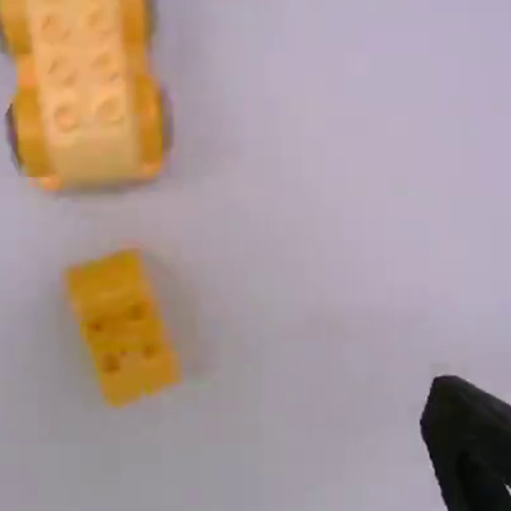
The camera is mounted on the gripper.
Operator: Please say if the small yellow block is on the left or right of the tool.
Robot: left
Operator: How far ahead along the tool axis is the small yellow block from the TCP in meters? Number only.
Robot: 0.093
